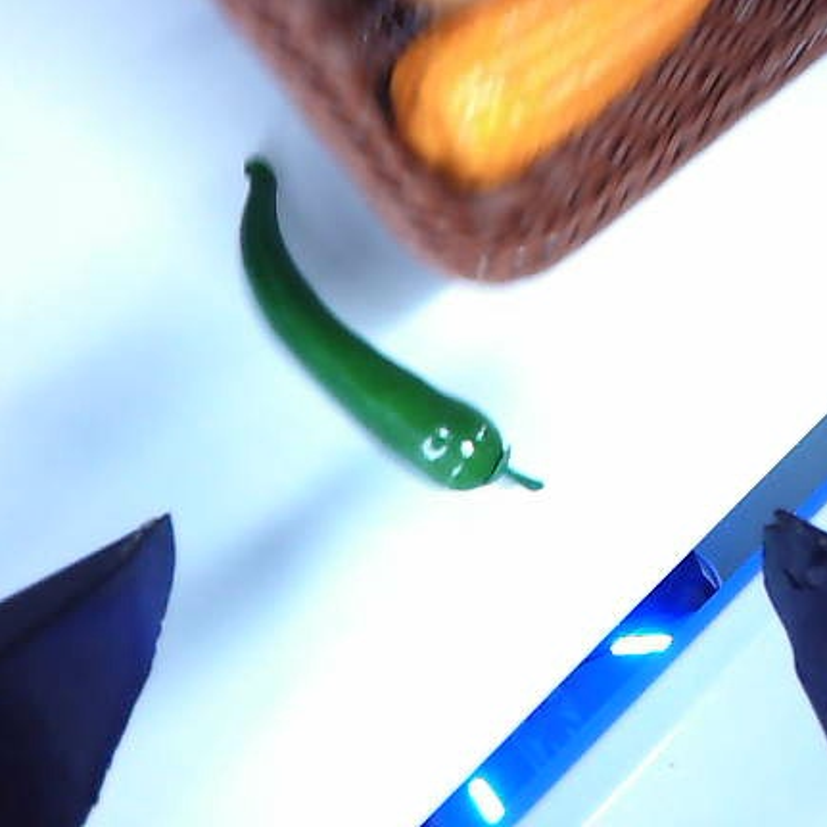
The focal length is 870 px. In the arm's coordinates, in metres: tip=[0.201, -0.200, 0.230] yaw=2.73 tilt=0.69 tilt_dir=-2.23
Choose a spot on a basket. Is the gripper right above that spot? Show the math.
Basket: at (613, 194)
Where the gripper would land: (367, 603)
Offset right in the picture ≈ 0.063 m
Offset up in the picture ≈ 0.116 m
Picture right, in the arm's axes = (cos(yaw), sin(yaw)) = (cos(2.73), sin(2.73)) = (-0.916, 0.400)
Picture up, in the arm's axes = (-sin(yaw), cos(yaw)) = (-0.400, -0.916)
Move = offset right × picture right + offset up × picture up = 0.063 × (-0.916, 0.400) + 0.116 × (-0.400, -0.916) = (-0.104, -0.081) m
Target = tip + move = (0.201, -0.200) + (-0.104, -0.081) = (0.097, -0.281) m
Length of the move = √((-0.104)² + (-0.081)²) = 0.132 m
Lined up (within 0.02 m)? 0.132 ≥ 0.02, so no
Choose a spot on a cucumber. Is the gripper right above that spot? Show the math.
Cucumber: at (354, 357)
Where the gripper would land: (367, 603)
Offset right in the picture ≈ -0.010 m
Offset up in the picture ≈ 0.082 m
Picture right, in the arm's axes = (cos(yaw), sin(yaw)) = (cos(2.73), sin(2.73)) = (-0.916, 0.400)
Picture up, in the arm's axes = (-sin(yaw), cos(yaw)) = (-0.400, -0.916)
Move = offset right × picture right + offset up × picture up = -0.010 × (-0.916, 0.400) + 0.082 × (-0.400, -0.916) = (-0.024, -0.079) m
Target = tip + move = (0.201, -0.200) + (-0.024, -0.079) = (0.177, -0.279) m
Length of the move = √((-0.024)² + (-0.079)²) = 0.083 m
Lined up (within 0.02 m)? 0.083 ≥ 0.02, so no
